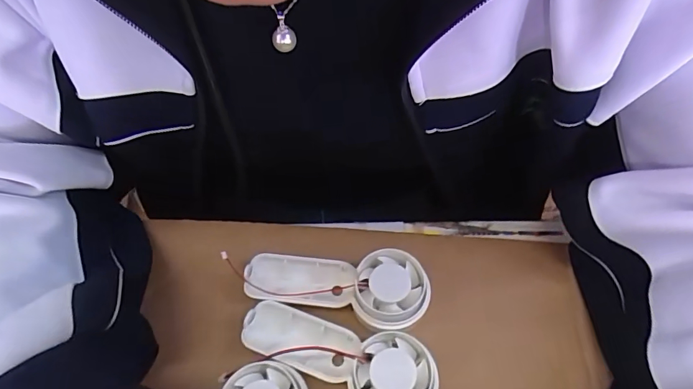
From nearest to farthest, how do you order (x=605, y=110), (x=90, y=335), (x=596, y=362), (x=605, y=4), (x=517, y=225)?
(x=605, y=4)
(x=90, y=335)
(x=605, y=110)
(x=596, y=362)
(x=517, y=225)

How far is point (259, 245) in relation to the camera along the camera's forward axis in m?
0.308

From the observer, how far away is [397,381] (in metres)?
0.222

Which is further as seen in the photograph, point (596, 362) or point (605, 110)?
point (596, 362)

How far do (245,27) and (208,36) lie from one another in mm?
19

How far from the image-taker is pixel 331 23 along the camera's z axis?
0.702 ft

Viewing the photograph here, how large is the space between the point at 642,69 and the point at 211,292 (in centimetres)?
26.8

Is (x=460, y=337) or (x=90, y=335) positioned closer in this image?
(x=90, y=335)

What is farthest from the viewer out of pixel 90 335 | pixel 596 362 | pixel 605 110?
pixel 596 362

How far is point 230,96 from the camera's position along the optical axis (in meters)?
0.239

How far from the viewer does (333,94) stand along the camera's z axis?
24.0 cm

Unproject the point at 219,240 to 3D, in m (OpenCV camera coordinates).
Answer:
(-0.089, 0.032, 0.305)

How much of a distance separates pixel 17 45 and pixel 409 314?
0.850ft

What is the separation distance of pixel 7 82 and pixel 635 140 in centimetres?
34.1

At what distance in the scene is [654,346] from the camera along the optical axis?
208 millimetres

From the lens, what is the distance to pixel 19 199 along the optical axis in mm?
251

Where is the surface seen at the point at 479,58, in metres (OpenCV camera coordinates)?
(0.064, -0.065, 0.210)

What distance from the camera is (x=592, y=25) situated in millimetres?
180

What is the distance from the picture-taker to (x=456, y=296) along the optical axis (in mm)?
278

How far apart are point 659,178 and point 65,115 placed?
334 millimetres

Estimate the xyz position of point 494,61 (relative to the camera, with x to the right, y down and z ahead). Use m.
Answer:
(0.071, -0.064, 0.211)

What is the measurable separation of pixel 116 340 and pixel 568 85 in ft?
0.794
